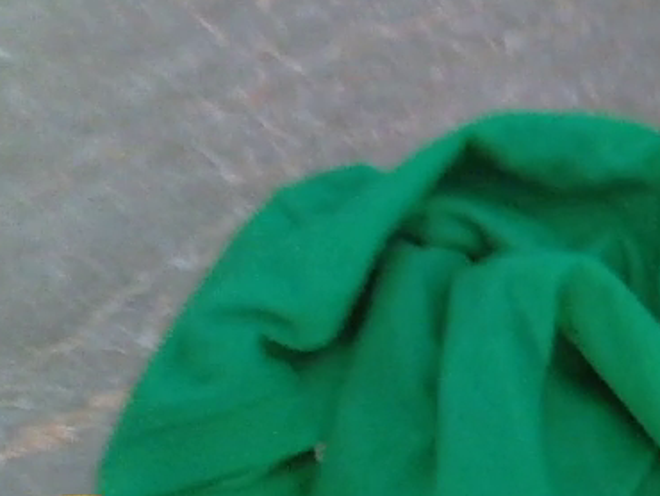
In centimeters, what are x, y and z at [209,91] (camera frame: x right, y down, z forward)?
(-5.8, -7.6, 34.9)

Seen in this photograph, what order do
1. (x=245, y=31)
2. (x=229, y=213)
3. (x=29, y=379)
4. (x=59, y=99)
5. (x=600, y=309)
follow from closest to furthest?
(x=600, y=309)
(x=29, y=379)
(x=229, y=213)
(x=59, y=99)
(x=245, y=31)

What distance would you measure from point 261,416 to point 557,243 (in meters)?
0.114

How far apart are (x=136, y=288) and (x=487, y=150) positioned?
147mm

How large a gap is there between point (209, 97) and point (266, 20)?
6.6 cm

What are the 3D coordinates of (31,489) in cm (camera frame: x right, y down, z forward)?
(-9.6, 7.8, 23.7)

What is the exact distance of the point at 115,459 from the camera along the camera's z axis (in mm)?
223

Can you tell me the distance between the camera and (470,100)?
1.146 ft

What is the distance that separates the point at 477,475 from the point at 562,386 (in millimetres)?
49

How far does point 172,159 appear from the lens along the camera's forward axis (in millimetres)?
323

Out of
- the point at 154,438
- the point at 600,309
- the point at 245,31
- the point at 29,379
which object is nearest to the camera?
the point at 600,309

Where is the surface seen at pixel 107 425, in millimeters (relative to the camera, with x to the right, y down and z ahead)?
(-76, 61, 250)

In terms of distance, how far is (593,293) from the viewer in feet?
0.630

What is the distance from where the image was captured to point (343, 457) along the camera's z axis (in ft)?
0.683

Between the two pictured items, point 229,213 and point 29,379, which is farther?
point 229,213

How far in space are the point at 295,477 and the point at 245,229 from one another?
0.335 ft

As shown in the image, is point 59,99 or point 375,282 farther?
point 59,99

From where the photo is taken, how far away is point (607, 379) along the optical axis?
19.8cm

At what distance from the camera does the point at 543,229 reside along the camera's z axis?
0.781ft

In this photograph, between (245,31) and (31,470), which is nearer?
(31,470)

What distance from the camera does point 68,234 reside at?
297 mm

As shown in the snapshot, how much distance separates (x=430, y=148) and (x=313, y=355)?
79mm

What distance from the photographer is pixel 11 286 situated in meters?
0.283
